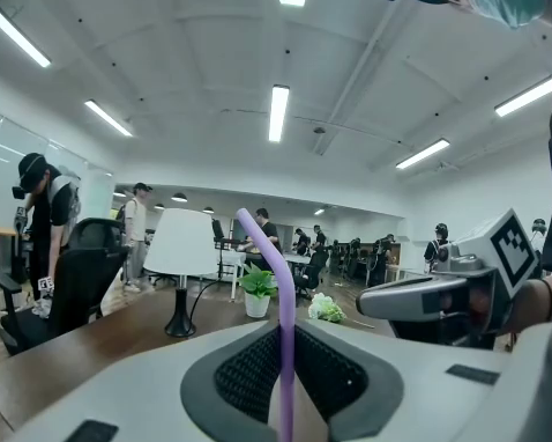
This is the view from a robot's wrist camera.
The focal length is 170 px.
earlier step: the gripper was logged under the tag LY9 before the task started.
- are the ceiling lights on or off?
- the ceiling lights are on.
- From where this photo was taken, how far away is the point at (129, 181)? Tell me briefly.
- Roughly 3.82 meters from the viewpoint.
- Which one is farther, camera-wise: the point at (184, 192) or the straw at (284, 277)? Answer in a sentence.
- The point at (184, 192) is farther.
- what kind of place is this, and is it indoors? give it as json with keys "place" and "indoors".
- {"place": "office or workshop", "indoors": true}
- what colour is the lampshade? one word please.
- white
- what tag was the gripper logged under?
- tag LY9
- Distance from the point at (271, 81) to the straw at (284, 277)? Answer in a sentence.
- I'd say 3.49 meters.
